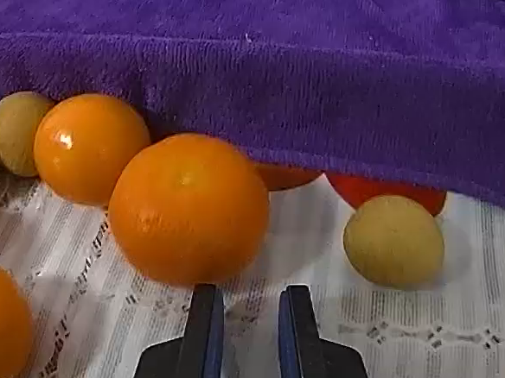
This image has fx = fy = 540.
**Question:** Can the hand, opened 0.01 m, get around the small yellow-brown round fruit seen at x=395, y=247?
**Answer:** no

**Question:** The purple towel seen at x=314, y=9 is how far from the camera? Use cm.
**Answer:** 21 cm

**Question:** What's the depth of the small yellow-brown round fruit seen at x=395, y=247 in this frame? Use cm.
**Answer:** 13 cm

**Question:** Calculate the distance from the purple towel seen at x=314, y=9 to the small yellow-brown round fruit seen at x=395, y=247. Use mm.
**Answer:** 119 mm

